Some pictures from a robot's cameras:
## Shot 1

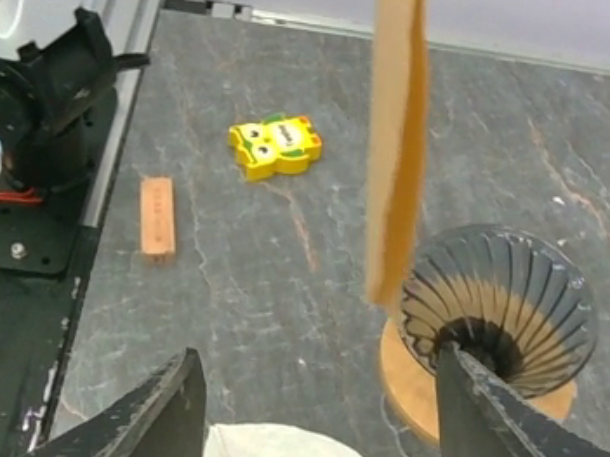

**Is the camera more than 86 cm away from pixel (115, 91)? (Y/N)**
N

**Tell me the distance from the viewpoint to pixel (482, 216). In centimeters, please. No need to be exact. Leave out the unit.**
64

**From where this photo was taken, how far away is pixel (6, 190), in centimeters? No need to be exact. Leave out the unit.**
58

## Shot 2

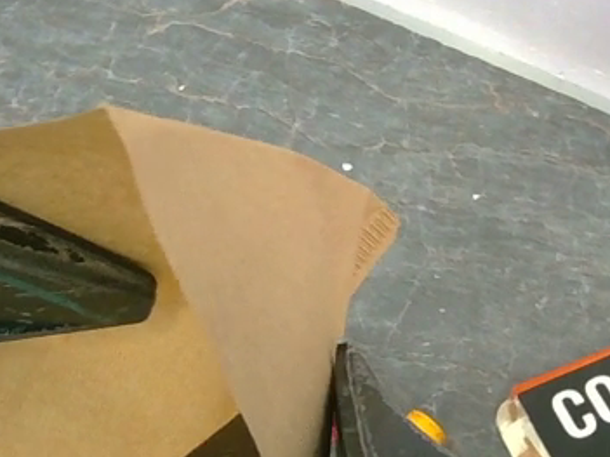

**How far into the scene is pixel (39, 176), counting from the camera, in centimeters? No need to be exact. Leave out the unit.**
11

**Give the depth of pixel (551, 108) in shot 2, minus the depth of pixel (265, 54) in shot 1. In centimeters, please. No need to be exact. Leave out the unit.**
-14

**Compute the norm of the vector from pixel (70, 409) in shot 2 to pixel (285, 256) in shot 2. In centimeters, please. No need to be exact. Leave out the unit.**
6

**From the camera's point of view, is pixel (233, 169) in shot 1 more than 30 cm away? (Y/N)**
Y

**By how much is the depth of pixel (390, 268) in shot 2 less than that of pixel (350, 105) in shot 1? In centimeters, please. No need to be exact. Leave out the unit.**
19

